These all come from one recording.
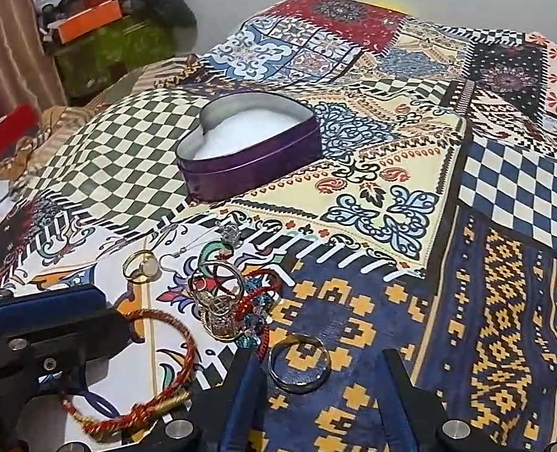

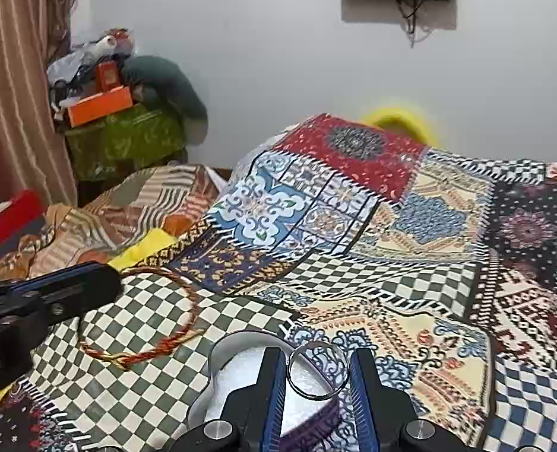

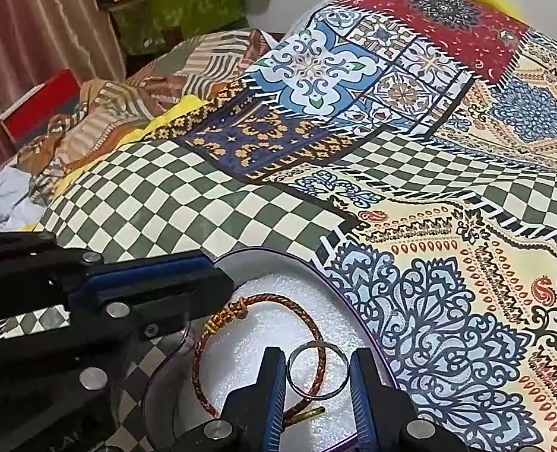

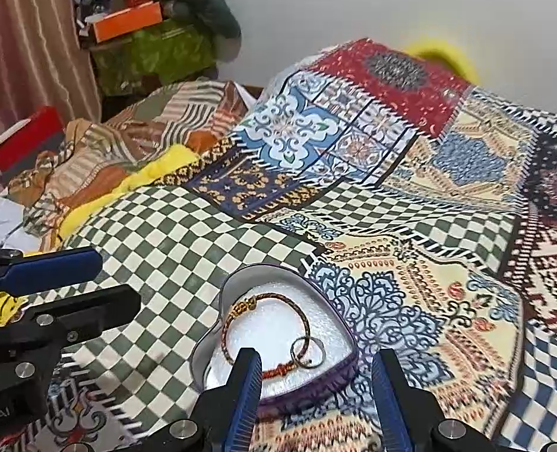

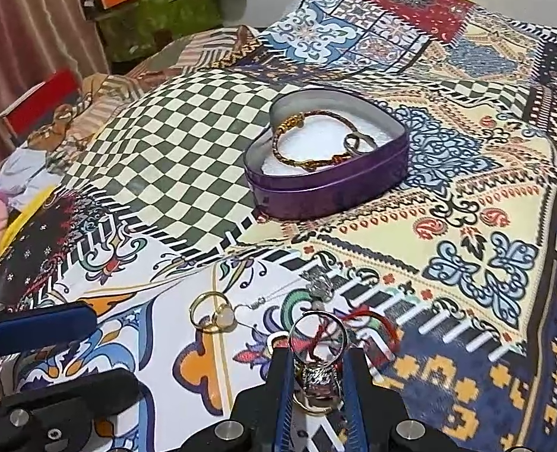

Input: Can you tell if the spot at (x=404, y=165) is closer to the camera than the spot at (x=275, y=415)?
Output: No.
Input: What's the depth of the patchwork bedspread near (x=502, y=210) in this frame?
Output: 6.7 in.
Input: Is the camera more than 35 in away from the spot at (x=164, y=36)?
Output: Yes.
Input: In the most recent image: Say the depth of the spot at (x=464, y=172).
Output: 8.2 in.
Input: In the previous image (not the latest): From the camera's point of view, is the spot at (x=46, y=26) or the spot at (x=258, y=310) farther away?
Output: The spot at (x=46, y=26).
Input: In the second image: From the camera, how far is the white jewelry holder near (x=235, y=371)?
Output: 9.9 in.
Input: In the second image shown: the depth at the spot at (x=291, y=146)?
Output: 25.4 in.
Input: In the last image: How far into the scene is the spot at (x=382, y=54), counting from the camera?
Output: 18.6 in.
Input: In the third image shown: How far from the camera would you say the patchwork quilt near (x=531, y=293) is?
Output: 6.1 in.
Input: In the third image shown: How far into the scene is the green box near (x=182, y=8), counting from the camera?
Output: 49.3 in.
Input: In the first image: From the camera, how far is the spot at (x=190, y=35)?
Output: 64.6 in.
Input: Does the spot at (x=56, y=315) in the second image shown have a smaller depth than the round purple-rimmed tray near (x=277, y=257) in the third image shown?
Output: Yes.
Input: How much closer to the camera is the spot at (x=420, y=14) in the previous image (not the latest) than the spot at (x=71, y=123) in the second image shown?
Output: 10.2 in.
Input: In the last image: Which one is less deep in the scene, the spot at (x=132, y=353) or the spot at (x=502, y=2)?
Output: The spot at (x=132, y=353).
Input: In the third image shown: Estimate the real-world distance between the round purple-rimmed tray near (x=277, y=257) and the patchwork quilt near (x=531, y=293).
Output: 5.2 in.
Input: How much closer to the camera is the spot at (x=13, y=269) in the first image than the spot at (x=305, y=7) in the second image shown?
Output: 40.9 in.
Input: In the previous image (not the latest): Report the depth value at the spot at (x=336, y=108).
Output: 20.2 in.
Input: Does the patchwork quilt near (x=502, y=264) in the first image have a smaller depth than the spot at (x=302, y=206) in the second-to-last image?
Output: Yes.
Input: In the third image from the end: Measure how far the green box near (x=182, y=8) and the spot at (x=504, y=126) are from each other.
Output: 53.3 in.
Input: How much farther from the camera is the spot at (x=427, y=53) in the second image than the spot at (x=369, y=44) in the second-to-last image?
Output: 18.9 in.
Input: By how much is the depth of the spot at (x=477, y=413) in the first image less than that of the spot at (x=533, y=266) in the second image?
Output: 13.3 in.
